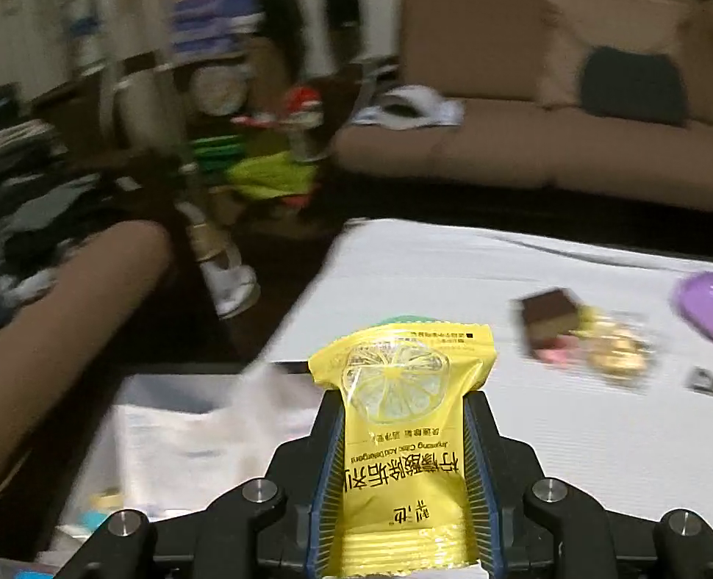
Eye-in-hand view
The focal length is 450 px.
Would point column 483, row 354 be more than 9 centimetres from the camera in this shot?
yes
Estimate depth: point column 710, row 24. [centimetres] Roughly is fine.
I'd say 107 centimetres.
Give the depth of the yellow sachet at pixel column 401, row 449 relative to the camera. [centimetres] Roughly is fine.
It's 11 centimetres away.
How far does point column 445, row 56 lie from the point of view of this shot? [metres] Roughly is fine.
1.54 metres or so.
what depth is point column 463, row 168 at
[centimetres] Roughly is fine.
Its depth is about 117 centimetres.
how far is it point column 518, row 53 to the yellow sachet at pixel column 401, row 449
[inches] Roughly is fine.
Roughly 66 inches in a straight line.
